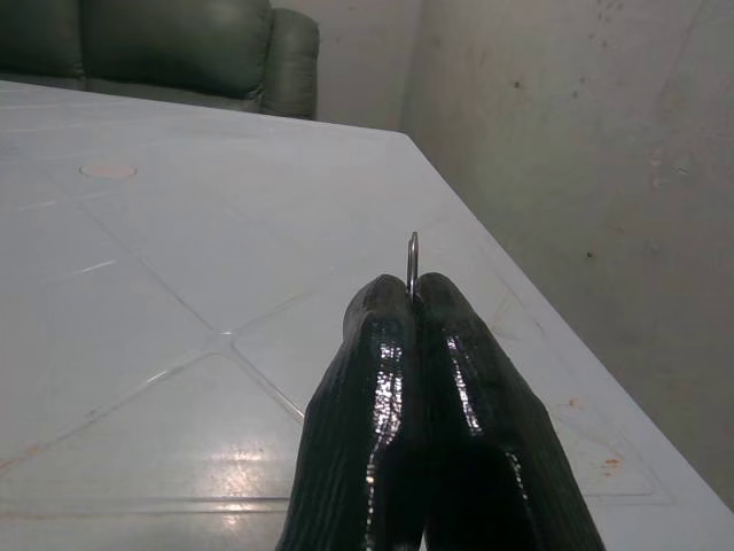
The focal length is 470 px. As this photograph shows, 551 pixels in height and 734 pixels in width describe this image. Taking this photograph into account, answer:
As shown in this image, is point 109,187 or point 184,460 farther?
point 109,187

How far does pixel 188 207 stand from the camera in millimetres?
401

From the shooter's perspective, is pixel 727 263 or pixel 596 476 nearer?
pixel 596 476

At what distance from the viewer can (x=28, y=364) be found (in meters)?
0.212

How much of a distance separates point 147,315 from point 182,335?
0.093 feet

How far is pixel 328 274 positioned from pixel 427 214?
18.3 centimetres

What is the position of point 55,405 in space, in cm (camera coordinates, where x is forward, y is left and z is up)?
(19.5, 13.2, -5.7)

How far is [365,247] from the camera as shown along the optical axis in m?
0.384

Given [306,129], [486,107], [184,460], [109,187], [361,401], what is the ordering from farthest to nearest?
[486,107] → [306,129] → [109,187] → [184,460] → [361,401]

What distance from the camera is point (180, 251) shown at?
0.327m

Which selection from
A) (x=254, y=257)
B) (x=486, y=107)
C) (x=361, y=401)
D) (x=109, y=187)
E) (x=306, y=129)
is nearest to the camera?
(x=361, y=401)

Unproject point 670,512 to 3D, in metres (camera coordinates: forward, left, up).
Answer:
(0.192, -0.126, -0.100)

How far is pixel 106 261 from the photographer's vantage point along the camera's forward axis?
30.0 centimetres

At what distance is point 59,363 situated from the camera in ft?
0.709

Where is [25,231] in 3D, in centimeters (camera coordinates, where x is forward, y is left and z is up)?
(31.7, 23.5, 2.8)

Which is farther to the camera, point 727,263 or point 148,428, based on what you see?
point 727,263

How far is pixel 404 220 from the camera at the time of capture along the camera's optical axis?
0.451 metres

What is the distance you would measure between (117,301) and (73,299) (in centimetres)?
2.2

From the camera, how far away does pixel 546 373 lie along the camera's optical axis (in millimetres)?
264

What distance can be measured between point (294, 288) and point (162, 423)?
0.424 ft

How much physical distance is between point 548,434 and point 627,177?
25.10 inches

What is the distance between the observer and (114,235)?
13.09 inches

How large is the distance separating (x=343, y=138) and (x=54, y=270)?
1.713 ft
